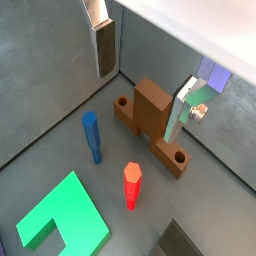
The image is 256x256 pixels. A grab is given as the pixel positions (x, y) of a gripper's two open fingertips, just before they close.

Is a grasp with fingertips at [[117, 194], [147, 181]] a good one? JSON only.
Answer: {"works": true}

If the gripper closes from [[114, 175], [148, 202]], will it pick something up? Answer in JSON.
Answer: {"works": true}

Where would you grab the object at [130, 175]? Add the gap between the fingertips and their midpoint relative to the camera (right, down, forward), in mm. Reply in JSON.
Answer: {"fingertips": [[116, 182], [148, 187]], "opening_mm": 45, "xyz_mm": [11, 59, 220]}

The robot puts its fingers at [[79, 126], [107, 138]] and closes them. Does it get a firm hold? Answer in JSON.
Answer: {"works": true}

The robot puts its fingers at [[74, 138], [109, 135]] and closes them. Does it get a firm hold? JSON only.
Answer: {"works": true}

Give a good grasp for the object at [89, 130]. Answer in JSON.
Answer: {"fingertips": [[78, 138], [104, 129]]}

